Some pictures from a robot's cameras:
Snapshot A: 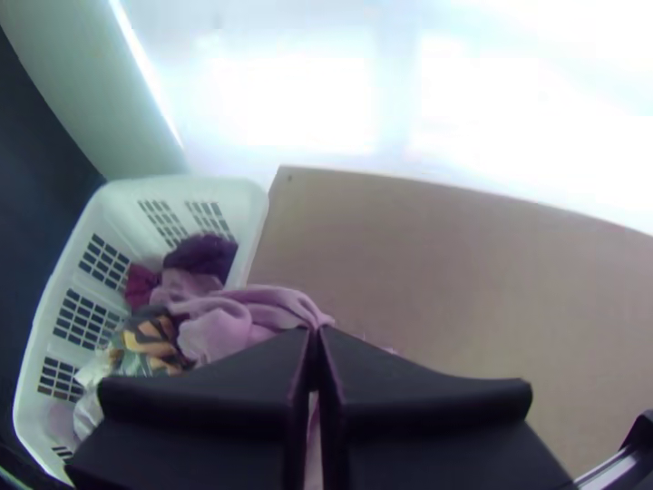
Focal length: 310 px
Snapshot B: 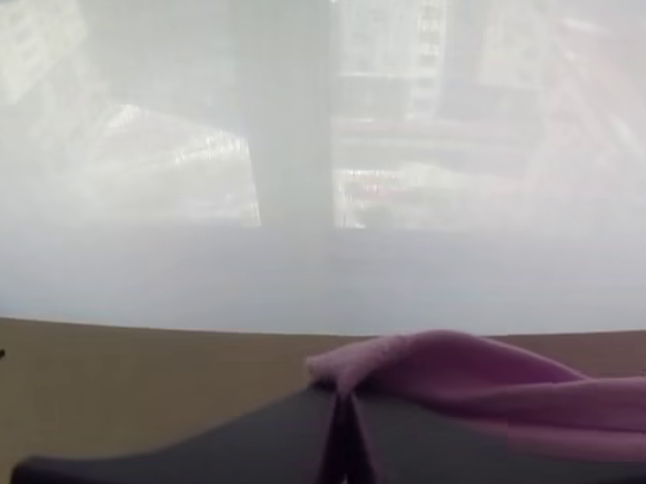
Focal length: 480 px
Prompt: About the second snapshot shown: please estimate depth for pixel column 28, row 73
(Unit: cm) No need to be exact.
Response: ~37 centimetres

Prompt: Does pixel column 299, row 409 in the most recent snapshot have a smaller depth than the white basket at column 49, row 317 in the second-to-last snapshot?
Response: Yes

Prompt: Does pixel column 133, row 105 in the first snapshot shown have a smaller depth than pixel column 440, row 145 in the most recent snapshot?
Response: No

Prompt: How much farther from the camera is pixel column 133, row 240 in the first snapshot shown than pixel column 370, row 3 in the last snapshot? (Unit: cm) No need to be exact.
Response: 26 centimetres

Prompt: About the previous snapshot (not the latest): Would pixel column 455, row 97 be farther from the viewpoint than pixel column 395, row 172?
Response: No

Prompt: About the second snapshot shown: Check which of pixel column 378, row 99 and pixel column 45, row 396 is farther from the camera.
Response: Pixel column 378, row 99

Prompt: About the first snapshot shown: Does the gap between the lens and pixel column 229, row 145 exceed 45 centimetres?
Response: Yes

